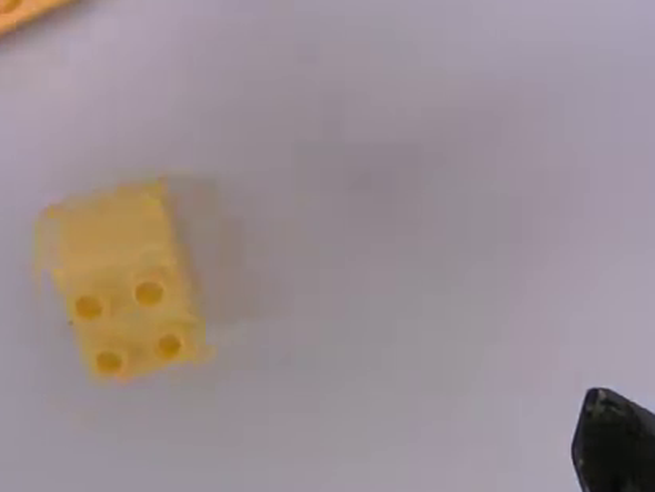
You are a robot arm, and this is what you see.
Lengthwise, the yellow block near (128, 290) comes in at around 50 mm.
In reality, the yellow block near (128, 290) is 33 mm wide.
